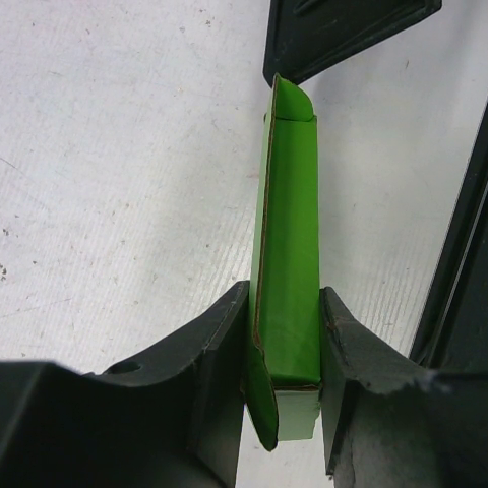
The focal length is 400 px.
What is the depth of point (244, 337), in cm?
11.8
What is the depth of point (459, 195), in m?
0.251
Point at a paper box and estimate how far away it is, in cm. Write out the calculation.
Location: (285, 234)
Edge pixels: (252, 261), (318, 265)
Size in pixels = √((318 − 252)² + (265 − 261)²) = 66 px
True size ≈ 2.3 cm
Depth = focal length × true size ÷ size in pixels = 400 × 2.3 ÷ 66 = 13.9 cm
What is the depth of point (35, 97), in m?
0.265
